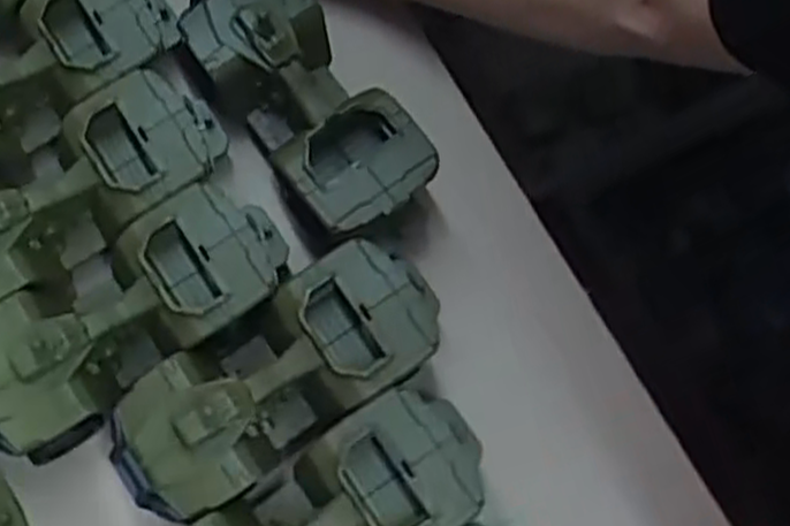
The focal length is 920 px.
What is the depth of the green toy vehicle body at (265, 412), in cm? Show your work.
Endpoints: (122, 480), (423, 280)
Real size ≈ 20.2 cm
Apparent size = √((423 − 122)² + (480 − 280)²) = 361 px
Distance = focal length × real size / apparent size = 920 × 20.2 / 361 = 51.5 cm
